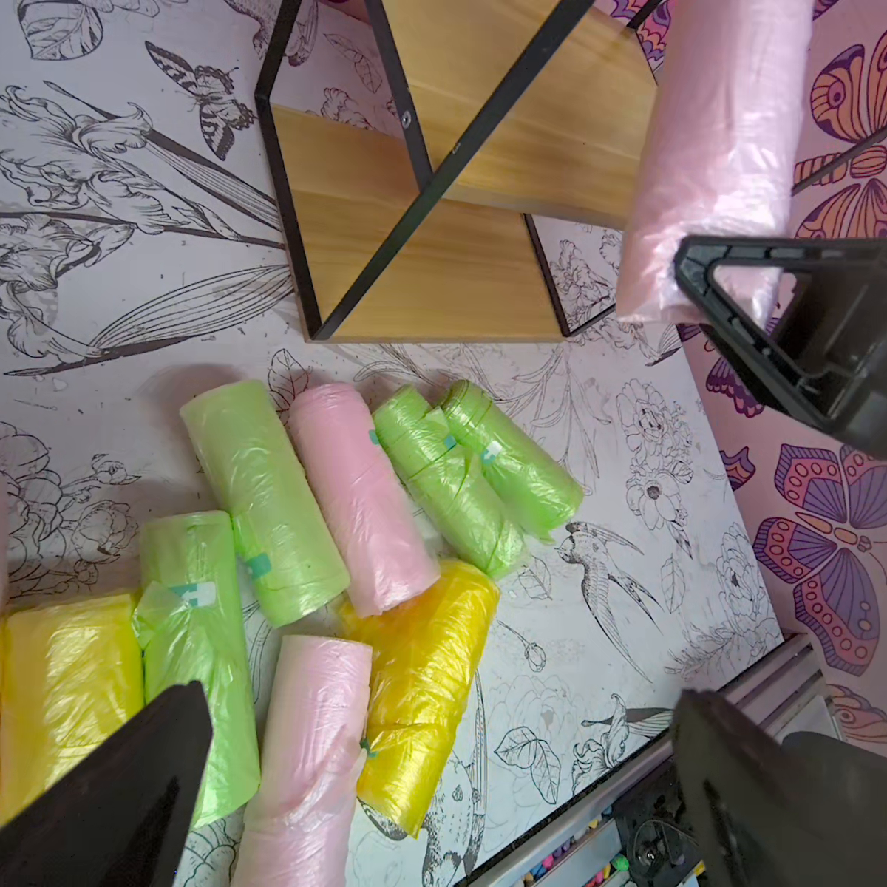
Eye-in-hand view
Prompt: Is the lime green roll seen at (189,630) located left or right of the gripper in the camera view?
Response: left

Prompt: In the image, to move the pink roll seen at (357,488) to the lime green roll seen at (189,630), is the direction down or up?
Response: down

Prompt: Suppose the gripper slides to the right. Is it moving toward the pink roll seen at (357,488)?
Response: no

